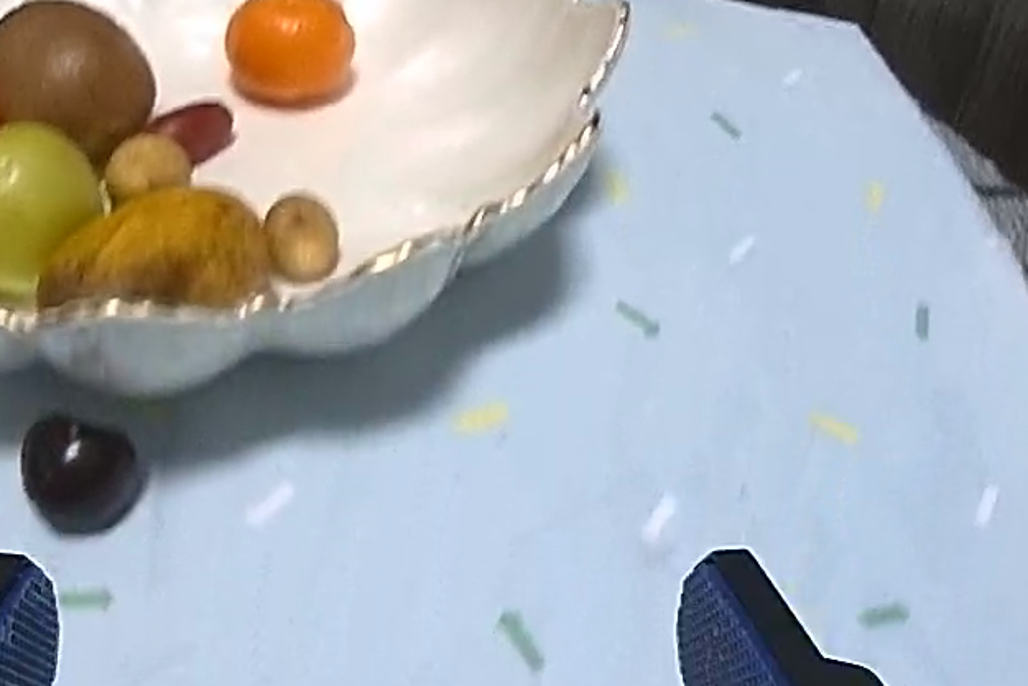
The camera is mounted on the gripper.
> Which side of the dark round fruit at (81, 469) do I nudge, left or right, so it ends up farther from the middle of the image?
right
> To keep a napkin apart from the dark round fruit at (81, 469), which side of the photo, left or right, should it be placed on?
right
> If the arm reached for the image centre instead of the kiwi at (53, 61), which way would it need to shift to reach the kiwi, left or right?
left
